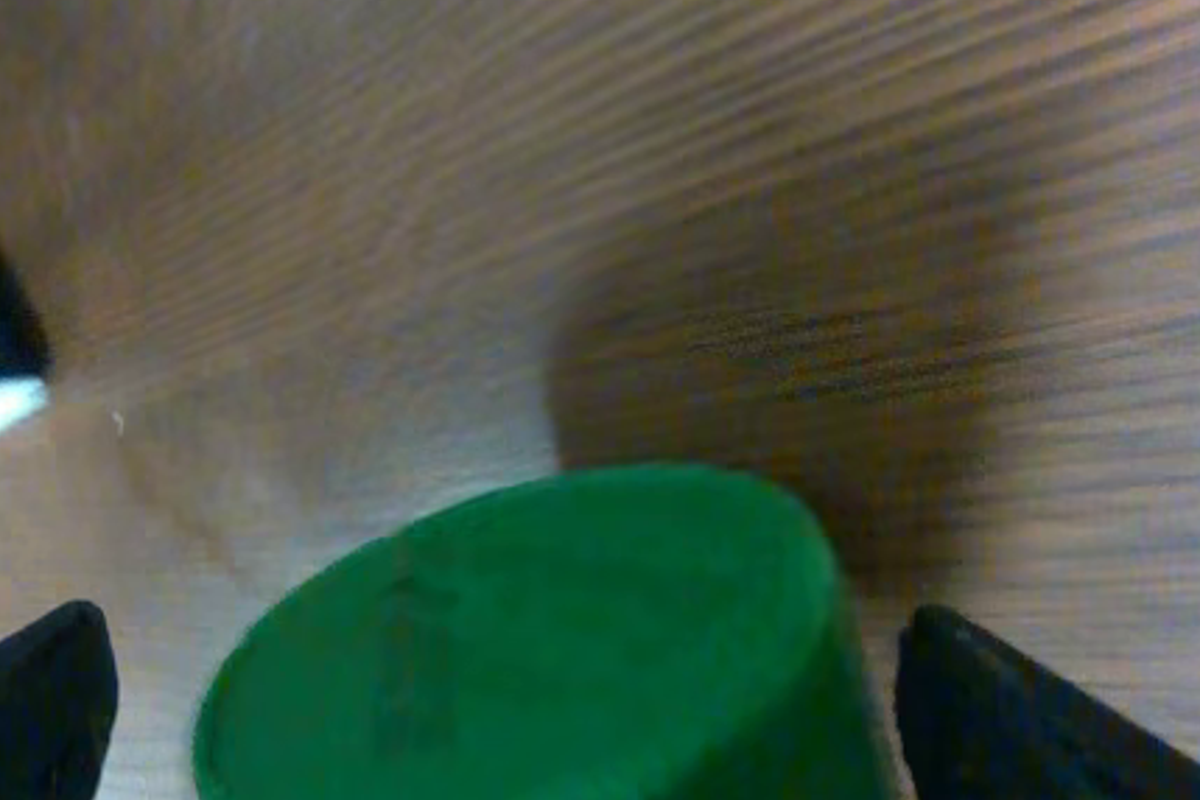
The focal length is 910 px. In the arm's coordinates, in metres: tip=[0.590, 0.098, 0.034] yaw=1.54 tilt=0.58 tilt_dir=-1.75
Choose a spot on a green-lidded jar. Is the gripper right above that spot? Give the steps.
Green-lidded jar: at (569, 661)
Where the gripper would land: (493, 654)
Error right in the image ≈ 0.010 m
Error up in the image ≈ 0.005 m
Image right, in the arm's axes = (cos(yaw), sin(yaw)) = (cos(1.54), sin(1.54)) = (0.031, 1.000)
Image up, in the arm's axes = (-sin(yaw), cos(yaw)) = (-1.000, 0.031)
Move = error right · image right + error up · image up = 0.010 · (0.031, 1.000) + 0.005 · (-1.000, 0.031) = (-0.005, 0.010) m
Target = tip + move = (0.590, 0.098) + (-0.005, 0.010) = (0.585, 0.108) m
Length of the move = √((-0.005)² + 0.010²) = 0.011 m
Lined up (within 0.02 m)? 0.011 < 0.02, so yes
